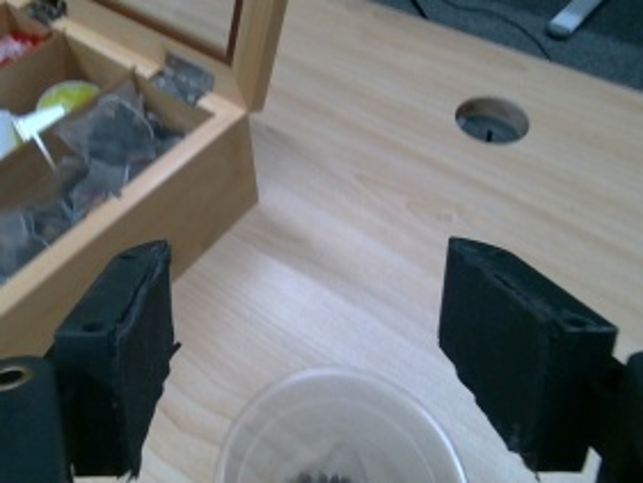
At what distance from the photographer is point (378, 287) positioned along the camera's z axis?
285 mm

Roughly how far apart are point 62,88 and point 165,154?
0.111 m

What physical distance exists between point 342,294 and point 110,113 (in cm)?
16.1

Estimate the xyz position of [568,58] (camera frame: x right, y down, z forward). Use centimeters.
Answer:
(67.9, -50.9, 145.6)

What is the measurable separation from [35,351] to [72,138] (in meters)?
0.112

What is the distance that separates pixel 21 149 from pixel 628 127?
384 millimetres

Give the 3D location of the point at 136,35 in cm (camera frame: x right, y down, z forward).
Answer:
(-10.9, -12.2, 28.1)

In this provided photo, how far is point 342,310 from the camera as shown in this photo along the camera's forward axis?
276 millimetres

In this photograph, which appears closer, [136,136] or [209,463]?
[209,463]

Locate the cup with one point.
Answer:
(342, 447)

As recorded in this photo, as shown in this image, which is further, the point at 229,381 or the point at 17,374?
the point at 229,381

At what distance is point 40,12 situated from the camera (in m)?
0.314

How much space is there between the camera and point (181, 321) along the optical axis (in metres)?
0.268

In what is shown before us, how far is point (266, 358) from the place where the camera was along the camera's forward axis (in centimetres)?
25.8

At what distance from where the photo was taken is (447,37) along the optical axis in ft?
1.382

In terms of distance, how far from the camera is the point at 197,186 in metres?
0.254

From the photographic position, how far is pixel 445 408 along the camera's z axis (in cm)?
24.7

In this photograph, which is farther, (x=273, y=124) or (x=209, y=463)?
(x=273, y=124)
